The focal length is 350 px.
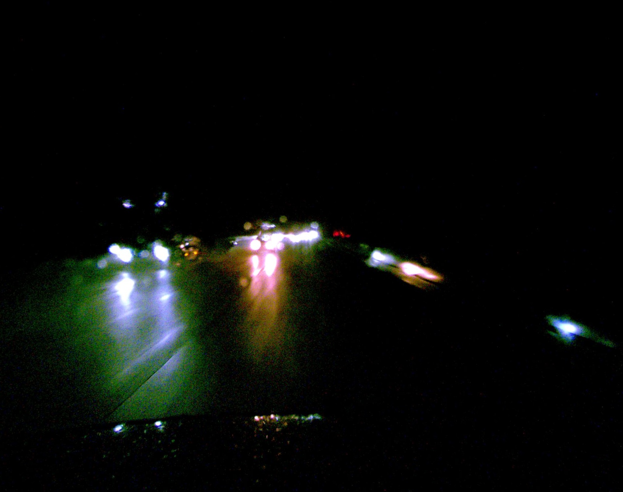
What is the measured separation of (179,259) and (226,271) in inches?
159

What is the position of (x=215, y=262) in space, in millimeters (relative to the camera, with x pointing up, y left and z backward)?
(-999, 5687, -20604)

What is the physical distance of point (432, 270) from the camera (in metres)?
8.58

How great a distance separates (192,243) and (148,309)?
12.7m

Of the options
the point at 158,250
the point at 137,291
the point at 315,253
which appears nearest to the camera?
the point at 137,291

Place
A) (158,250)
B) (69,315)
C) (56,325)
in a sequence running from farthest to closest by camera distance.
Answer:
(158,250)
(69,315)
(56,325)

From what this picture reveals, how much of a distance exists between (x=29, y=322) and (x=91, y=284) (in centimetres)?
599

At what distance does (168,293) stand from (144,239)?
26.9ft

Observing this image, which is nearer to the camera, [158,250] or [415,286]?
[415,286]

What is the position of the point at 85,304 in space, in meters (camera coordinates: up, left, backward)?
(-1.51, 5.78, -8.84)

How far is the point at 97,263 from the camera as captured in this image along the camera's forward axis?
21.5m

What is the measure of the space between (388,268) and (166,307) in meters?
7.70

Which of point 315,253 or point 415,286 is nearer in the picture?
point 415,286

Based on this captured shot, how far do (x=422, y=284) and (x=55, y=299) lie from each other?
400 inches

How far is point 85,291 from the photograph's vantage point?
36.4 ft

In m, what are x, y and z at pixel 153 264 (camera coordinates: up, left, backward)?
(-0.92, 7.82, -17.06)

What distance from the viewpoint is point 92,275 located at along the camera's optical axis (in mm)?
15703

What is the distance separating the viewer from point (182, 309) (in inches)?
312

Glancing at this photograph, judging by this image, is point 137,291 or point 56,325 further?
point 137,291

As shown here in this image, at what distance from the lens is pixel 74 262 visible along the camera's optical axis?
887 inches

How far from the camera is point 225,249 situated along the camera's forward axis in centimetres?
2828

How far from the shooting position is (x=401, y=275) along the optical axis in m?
11.0

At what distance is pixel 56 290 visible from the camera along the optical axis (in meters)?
11.5
